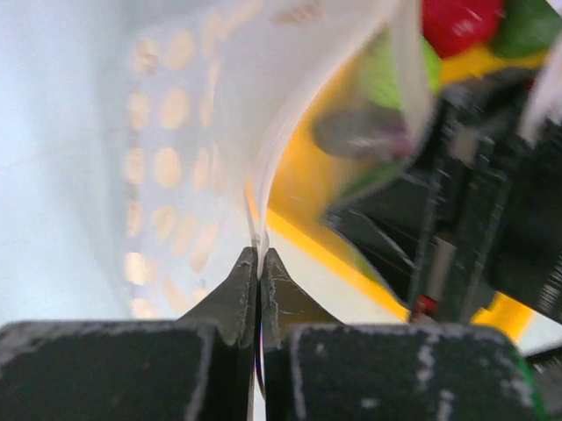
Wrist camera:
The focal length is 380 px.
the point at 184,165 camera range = 35 cm
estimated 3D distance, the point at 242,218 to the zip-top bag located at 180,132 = 10 cm
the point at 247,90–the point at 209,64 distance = 4 cm
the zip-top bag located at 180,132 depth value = 35 cm
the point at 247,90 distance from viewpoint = 35 cm
